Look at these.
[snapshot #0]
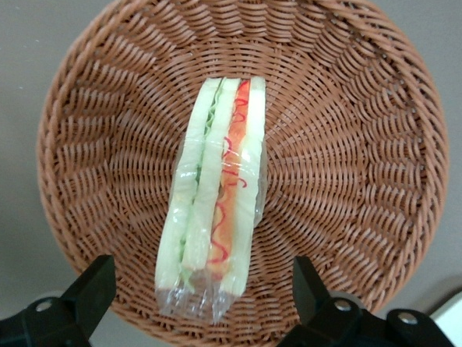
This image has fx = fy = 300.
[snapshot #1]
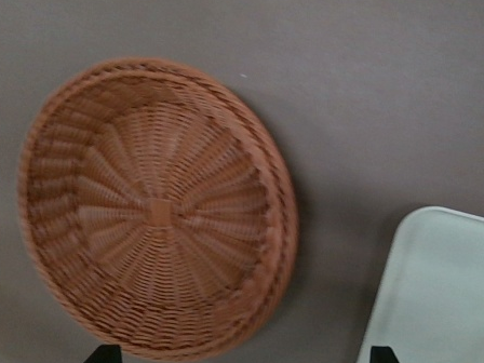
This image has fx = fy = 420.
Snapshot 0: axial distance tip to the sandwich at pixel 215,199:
0.6 cm
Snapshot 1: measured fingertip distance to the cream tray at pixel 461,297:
29.2 cm
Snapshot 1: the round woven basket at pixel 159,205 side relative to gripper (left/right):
left
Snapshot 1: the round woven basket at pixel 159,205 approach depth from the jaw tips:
27.9 cm
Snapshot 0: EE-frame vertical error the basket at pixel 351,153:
up: 4.6 cm
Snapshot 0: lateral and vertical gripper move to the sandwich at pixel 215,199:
right: 0.5 cm, then up: 3.3 cm
